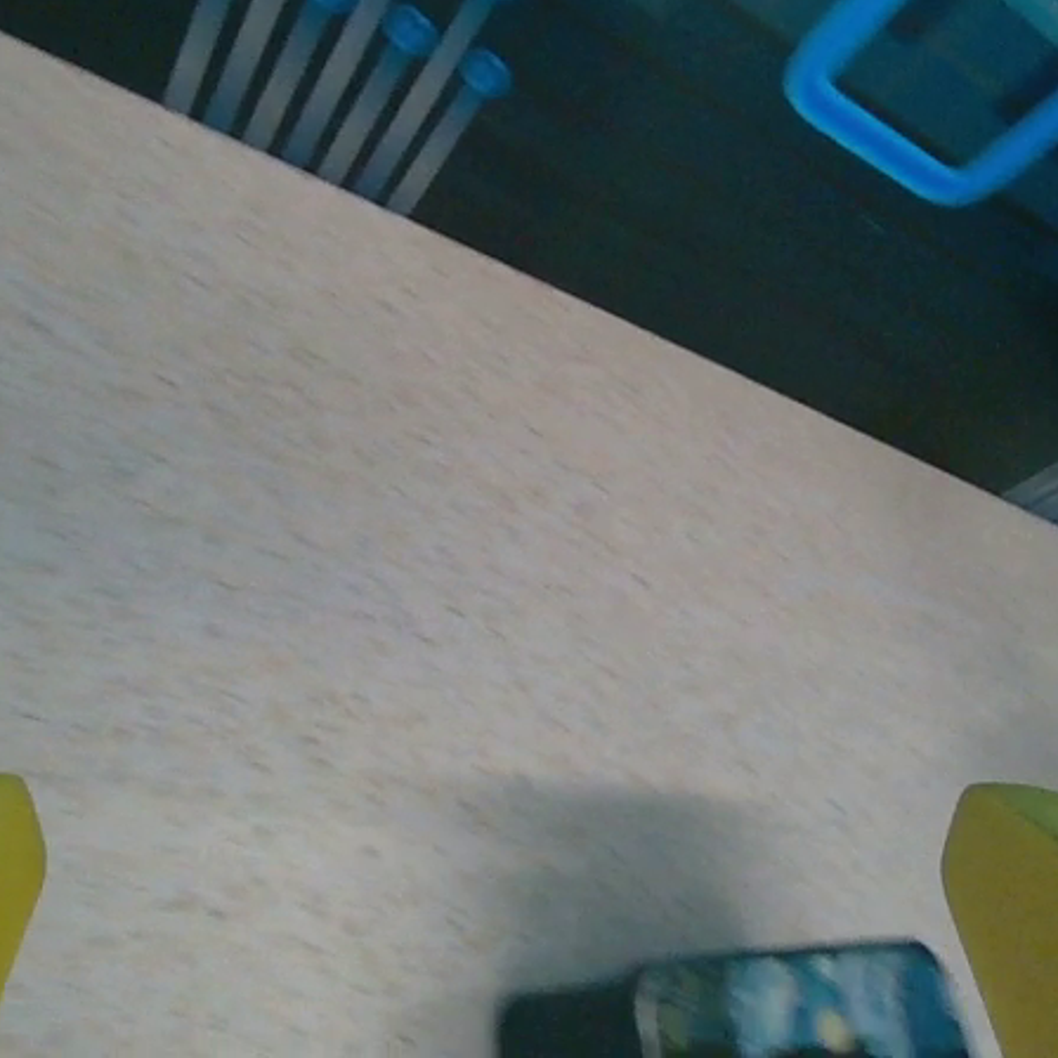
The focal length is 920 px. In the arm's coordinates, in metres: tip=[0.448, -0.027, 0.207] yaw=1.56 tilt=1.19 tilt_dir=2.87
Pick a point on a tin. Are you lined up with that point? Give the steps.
Tin: at (797, 1011)
Spot straight below the gripper: (68, 1018)
Gap right in the image ≈ 0.176 m
Gap up in the image ≈ 0.007 m
Image right, in the arm's axes = (cos(yaw), sin(yaw)) = (cos(1.56), sin(1.56)) = (0.011, 1.000)
Image up, in the arm's axes = (-sin(yaw), cos(yaw)) = (-1.000, 0.011)
Move = gap right × image right + gap up × image up = 0.176 × (0.011, 1.000) + 0.007 × (-1.000, 0.011) = (-0.005, 0.176) m
Target = tip + move = (0.448, -0.027) + (-0.005, 0.176) = (0.443, 0.149) m
Distance to move = √((-0.005)² + 0.176²) = 0.176 m
Lined up (within 0.02 m)? 0.176 ≥ 0.02, so no
